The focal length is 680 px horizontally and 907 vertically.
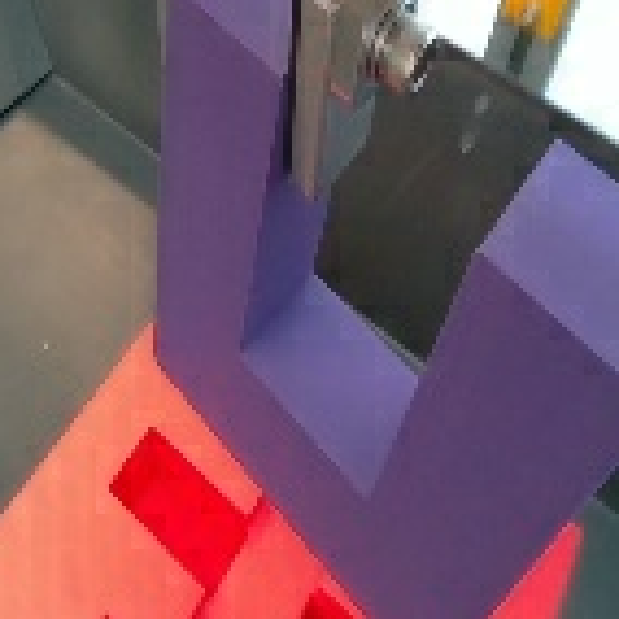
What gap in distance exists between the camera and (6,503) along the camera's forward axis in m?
0.374

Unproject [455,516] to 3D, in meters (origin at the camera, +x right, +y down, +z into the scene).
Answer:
(0.029, 0.031, 0.145)

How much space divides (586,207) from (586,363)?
0.025 metres

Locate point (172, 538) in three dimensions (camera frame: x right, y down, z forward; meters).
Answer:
(-0.075, 0.093, 0.370)

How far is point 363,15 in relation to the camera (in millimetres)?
108

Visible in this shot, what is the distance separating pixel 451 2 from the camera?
41.7cm

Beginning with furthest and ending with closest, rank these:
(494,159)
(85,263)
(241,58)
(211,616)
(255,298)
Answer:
1. (85,263)
2. (494,159)
3. (211,616)
4. (255,298)
5. (241,58)

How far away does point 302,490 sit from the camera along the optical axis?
178 millimetres

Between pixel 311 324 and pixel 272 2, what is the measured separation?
70 mm

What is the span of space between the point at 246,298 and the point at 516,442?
64 millimetres

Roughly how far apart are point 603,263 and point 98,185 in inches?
16.98

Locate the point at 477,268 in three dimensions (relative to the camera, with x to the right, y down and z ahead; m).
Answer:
(0.027, -0.005, 0.114)

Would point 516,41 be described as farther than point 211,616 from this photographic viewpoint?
Yes

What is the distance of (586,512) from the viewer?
17.09 inches

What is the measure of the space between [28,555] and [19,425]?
0.101 m

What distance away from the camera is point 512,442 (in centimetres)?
12.5

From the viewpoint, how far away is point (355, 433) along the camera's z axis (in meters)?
0.169

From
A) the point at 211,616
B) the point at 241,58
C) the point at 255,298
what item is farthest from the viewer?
the point at 211,616

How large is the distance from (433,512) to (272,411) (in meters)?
0.044

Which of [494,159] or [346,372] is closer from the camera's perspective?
[346,372]

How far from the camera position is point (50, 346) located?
16.65 inches

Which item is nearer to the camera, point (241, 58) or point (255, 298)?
point (241, 58)

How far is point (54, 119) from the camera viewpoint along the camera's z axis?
51.4 centimetres
